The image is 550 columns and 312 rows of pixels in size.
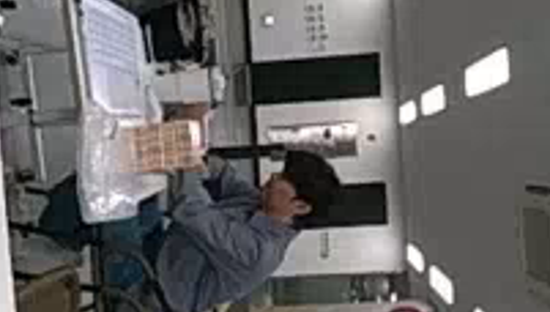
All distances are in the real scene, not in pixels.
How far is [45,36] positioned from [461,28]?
14.534 ft

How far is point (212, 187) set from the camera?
7.188 feet

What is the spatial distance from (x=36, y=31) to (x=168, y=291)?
1.22 meters

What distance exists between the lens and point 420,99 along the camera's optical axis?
7.53 meters

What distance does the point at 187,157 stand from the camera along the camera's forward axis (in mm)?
1335

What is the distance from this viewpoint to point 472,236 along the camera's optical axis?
234.04 inches

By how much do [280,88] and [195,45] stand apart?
6372mm

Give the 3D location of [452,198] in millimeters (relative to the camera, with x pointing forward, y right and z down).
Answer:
(6607, 1975, 479)

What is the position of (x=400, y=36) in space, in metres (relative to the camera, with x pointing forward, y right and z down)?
(7.990, 1.648, -1.547)

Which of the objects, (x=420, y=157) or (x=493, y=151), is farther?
(x=420, y=157)

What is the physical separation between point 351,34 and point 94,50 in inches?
280.87

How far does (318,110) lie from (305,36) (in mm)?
988

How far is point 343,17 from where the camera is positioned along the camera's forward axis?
805.3 centimetres

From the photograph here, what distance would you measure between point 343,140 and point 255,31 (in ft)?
6.09

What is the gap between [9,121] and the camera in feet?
4.02

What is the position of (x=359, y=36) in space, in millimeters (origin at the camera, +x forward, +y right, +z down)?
(8059, 1119, -1559)

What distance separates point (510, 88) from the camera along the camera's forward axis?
4.67m

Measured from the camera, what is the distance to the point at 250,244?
1788 mm

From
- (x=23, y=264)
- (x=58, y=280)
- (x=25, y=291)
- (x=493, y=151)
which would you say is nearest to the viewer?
(x=25, y=291)

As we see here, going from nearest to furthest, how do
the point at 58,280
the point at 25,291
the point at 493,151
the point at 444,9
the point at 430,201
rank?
the point at 25,291
the point at 58,280
the point at 493,151
the point at 444,9
the point at 430,201

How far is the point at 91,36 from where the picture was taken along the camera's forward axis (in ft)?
3.87

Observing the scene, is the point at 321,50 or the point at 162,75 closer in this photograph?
the point at 162,75
